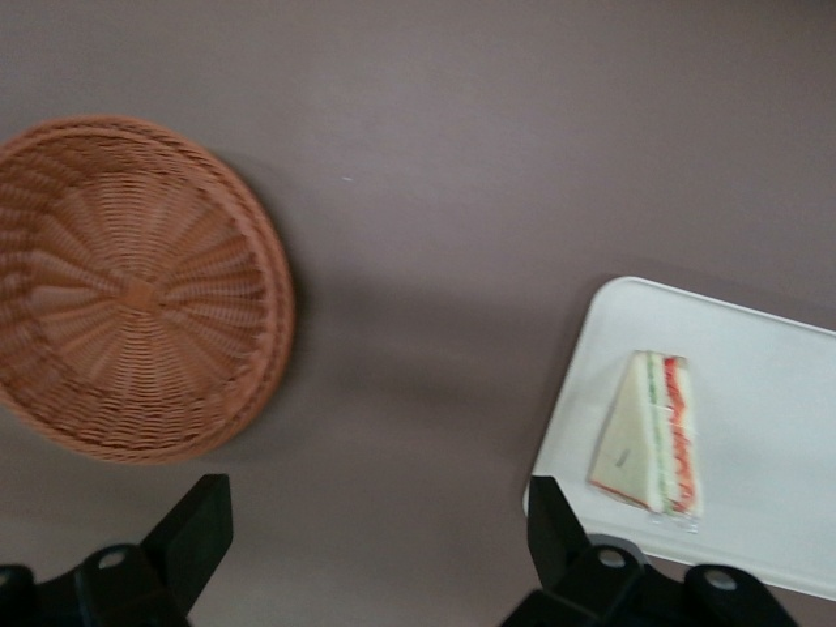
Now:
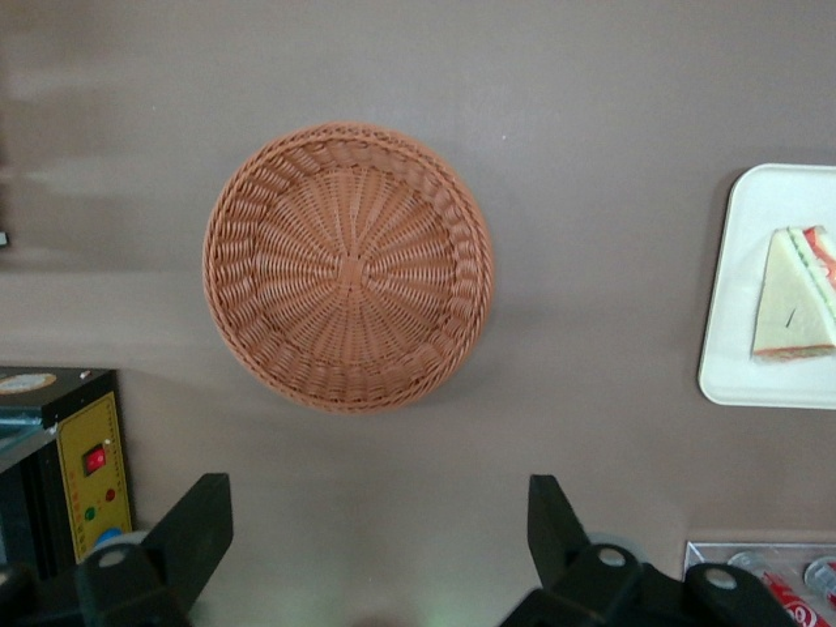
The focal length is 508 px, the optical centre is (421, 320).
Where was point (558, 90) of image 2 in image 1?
[418, 140]
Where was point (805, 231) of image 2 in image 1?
[666, 360]
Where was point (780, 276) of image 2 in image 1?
[626, 406]
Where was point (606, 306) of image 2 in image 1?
[435, 394]
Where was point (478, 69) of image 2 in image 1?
[330, 94]
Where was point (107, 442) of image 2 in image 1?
out of view
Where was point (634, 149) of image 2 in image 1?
[494, 226]
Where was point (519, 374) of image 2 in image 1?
[325, 448]
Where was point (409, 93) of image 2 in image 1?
[245, 103]
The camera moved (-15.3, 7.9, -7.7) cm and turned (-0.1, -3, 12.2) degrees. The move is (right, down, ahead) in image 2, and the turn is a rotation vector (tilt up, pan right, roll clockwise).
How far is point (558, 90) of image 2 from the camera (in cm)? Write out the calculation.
Same point in image 1: (418, 140)
Lens distortion: small
Without the rotation = (418, 140) rotated by (0.1, 3, -12.2) degrees = (406, 141)
Disparity in x = 406 − 558 = -152 px
Pixels from centre = 406 − 421 = -15 px
Depth = (focal length × move right − pixels from centre × move ahead) / disparity = (508 × (-15.3) − (-15) × (-7.7)) / (-152) = (-7772.4 − 115.5) / (-152) = -7887.9 / (-152) = 51.9 cm
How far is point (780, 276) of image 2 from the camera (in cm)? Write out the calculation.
Same point in image 1: (626, 406)
Lens distortion: small
Without the rotation = (626, 406) rotated by (0.1, 3, -12.2) degrees = (671, 358)
Disparity in x = 671 − 780 = -109 px
Pixels from centre = 671 − 421 = 250 px
Depth = (focal length × move right − pixels from centre × move ahead) / disparity = (508 × (-15.3) − 250 × (-7.7)) / (-109) = (-7772.4 − (-1925)) / (-109) = -5847.4 / (-109) = 53.6 cm
